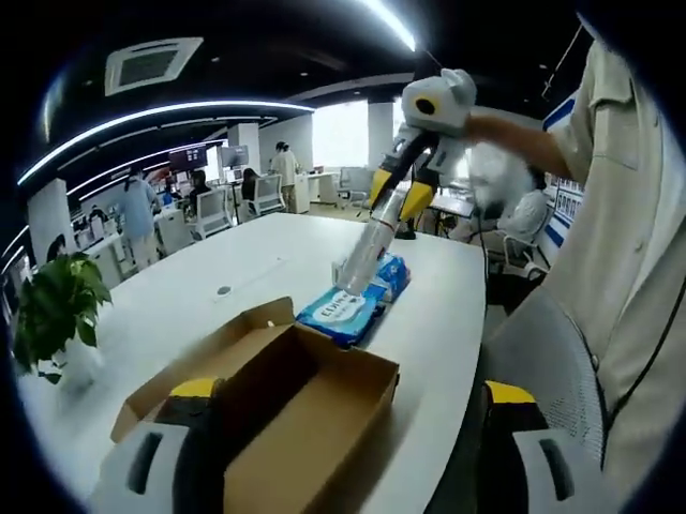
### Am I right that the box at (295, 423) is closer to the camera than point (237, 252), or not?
Yes.

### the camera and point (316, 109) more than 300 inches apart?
No.

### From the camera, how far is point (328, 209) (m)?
Approximately 4.367 metres.

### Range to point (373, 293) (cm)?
Approximately 44.1 centimetres.

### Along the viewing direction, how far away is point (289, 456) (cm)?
Approximately 20.5 centimetres.

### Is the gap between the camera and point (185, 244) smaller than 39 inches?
No.

